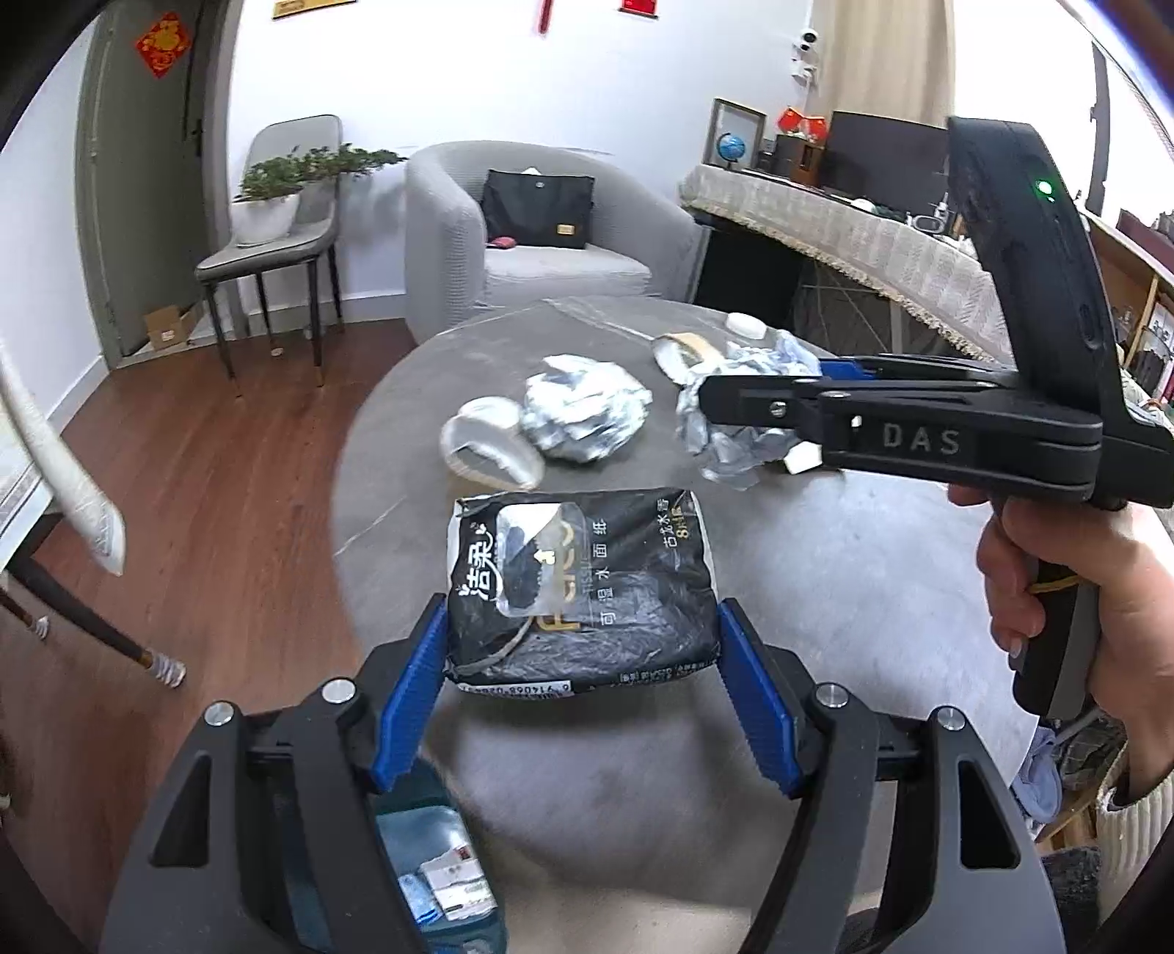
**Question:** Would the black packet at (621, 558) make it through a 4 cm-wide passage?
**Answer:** nope

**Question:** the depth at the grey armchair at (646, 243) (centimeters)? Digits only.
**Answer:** 111.7

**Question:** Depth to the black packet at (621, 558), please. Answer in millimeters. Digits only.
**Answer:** 113

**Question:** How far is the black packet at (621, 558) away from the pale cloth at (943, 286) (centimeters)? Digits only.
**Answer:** 98.4

